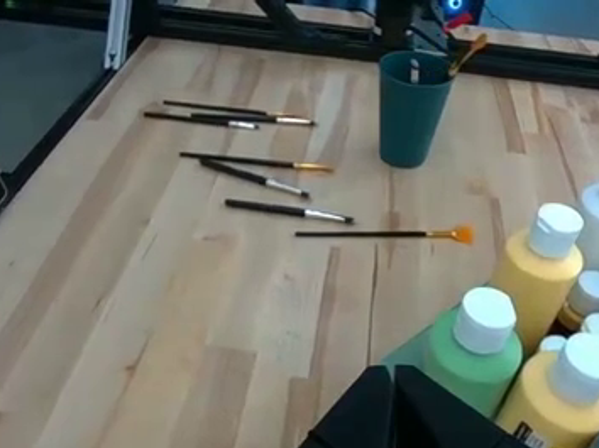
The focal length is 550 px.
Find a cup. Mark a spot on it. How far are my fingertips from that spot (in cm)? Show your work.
Where the fingertips would meet: pixel (405, 392), depth: about 10.9 cm
Cup: pixel (412, 102), depth: about 56.3 cm
Ahead = object depth - fingertip depth = 56.3 - 10.9 = 45.4 cm
Right of the fingertips: about 5.1 cm
Down from the fingertips: about -22.0 cm
Distance = sqrt(ahead^2 + right^2 + down^2) = sqrt(45.4^2 + 5.1^2 + (-22.0)^2) = 50.7 cm
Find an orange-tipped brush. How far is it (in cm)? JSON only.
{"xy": [461, 234], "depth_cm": 55.7}
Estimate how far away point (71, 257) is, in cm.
49.0
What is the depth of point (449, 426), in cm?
7.8
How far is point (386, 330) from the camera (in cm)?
46.4
